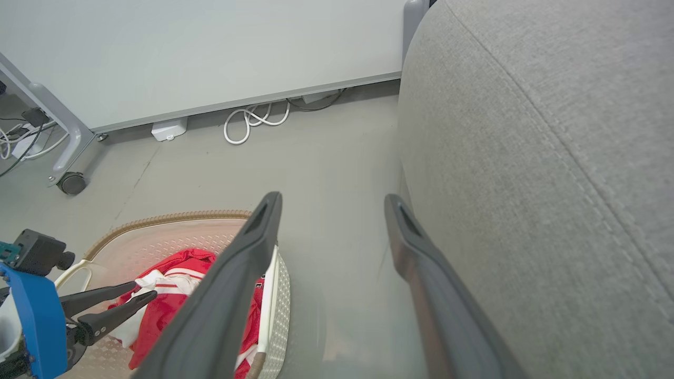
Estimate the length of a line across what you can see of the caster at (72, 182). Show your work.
Actual span ≈ 6.6 cm
Edges: (63, 192), (81, 174)
Apparent span = sqrt((81 - 63)^2 + (192 - 174)^2) = 25 px
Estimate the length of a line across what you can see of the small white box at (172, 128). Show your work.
Actual span ≈ 10.1 cm
Edges: (152, 133), (186, 126)
Apparent span = sqrt((186 - 152)^2 + (133 - 126)^2) = 35 px
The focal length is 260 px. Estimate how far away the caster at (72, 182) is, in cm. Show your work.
Depth = focal length * actual span / apparent span = 260 * 6.6 / 25 = 68.6 cm
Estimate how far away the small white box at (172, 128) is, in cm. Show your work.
Depth = focal length * actual span / apparent span = 260 * 10.1 / 35 = 75.0 cm
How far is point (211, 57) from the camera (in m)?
0.606
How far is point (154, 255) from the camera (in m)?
0.419
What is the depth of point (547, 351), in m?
0.111
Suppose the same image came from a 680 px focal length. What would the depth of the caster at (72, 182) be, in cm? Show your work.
Depth = focal length * actual span / apparent span = 680 * 6.6 / 25 = 179.5 cm
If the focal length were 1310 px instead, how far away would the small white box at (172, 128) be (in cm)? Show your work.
Depth = focal length * actual span / apparent span = 1310 * 10.1 / 35 = 378.0 cm
